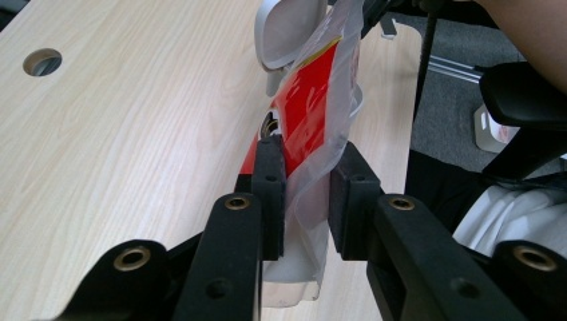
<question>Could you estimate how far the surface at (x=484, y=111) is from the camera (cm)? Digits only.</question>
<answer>108.4</answer>
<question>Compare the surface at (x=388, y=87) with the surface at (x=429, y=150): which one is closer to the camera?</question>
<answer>surface at (x=388, y=87)</answer>
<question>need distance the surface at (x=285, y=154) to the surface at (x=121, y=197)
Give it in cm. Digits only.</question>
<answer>29.2</answer>
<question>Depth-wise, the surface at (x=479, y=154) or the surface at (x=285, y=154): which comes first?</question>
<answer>surface at (x=285, y=154)</answer>
